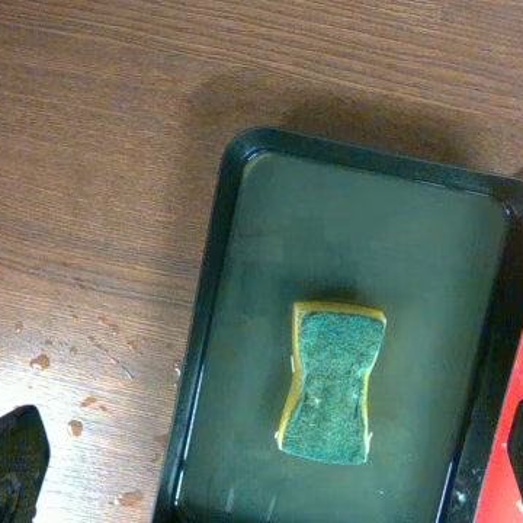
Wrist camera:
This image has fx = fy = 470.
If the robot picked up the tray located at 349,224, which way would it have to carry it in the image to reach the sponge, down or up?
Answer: down
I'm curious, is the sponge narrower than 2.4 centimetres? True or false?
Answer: false
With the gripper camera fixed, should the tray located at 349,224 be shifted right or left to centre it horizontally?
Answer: left
